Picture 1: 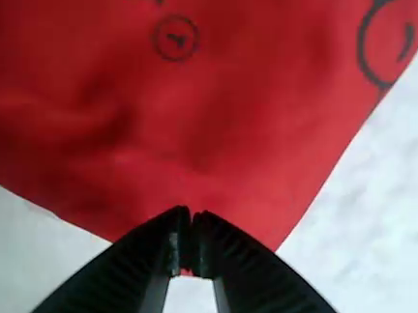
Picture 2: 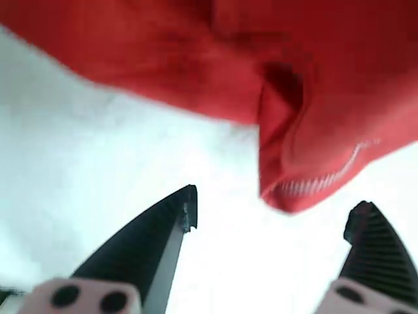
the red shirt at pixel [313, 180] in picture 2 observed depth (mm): 154
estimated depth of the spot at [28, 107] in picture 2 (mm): 154
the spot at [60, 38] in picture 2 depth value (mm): 136
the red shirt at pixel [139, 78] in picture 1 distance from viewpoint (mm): 146
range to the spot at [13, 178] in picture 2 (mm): 179
